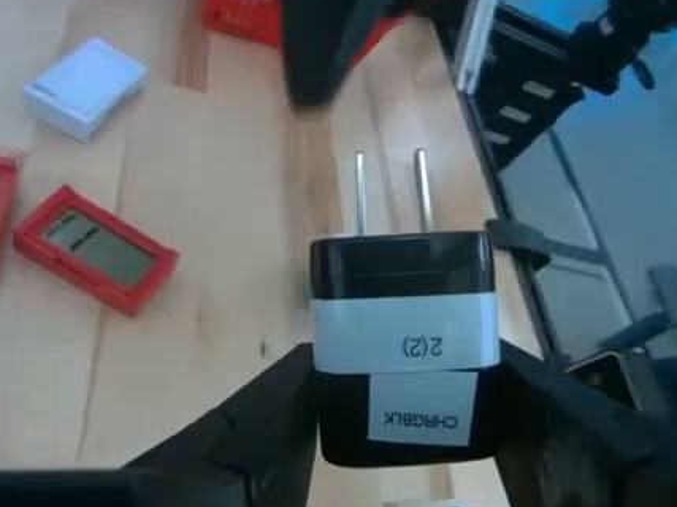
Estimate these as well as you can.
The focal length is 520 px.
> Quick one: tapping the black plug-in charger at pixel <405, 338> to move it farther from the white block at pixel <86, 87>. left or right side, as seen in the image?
Left.
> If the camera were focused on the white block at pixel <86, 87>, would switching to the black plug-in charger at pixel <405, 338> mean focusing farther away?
No.
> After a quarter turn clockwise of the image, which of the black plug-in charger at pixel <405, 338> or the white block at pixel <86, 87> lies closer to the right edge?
The white block.
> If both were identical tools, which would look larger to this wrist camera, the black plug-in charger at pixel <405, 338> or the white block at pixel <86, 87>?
The black plug-in charger.
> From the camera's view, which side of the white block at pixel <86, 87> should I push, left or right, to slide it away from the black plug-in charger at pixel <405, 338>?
Right.
